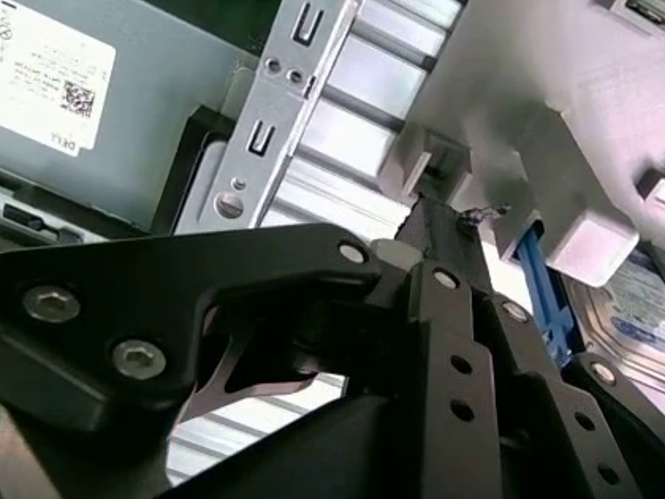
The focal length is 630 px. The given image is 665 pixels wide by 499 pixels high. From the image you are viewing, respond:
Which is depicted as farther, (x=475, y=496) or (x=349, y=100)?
(x=349, y=100)

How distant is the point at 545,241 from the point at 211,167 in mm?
133

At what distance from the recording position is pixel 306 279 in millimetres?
104

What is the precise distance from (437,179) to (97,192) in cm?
18.9

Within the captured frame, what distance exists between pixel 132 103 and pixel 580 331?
0.20 metres

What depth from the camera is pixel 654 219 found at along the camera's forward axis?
367mm

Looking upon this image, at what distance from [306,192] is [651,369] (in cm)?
22.5

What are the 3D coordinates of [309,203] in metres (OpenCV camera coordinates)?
(-0.014, -0.029, 0.400)

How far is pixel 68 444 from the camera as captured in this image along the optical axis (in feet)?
0.24

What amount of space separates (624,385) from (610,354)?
6.07 inches

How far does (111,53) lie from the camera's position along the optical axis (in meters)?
0.21

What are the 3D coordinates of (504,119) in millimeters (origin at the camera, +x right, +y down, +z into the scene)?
(98, -74, 353)

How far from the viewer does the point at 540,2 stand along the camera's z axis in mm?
320

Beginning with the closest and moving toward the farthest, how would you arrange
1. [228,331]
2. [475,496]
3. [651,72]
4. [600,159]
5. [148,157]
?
[475,496], [228,331], [148,157], [651,72], [600,159]

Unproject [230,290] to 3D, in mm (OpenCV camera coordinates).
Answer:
(-15, 6, 93)

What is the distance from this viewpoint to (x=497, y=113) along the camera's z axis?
35.1 centimetres

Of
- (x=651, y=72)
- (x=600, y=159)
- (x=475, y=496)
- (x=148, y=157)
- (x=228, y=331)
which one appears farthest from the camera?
(x=600, y=159)

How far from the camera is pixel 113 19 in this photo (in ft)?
0.66

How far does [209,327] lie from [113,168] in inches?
5.85

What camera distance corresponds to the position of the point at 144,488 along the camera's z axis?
7.4 centimetres

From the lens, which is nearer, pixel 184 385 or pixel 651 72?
pixel 184 385

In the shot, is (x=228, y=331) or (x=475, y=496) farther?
(x=228, y=331)

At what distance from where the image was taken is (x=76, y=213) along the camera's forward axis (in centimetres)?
23.1
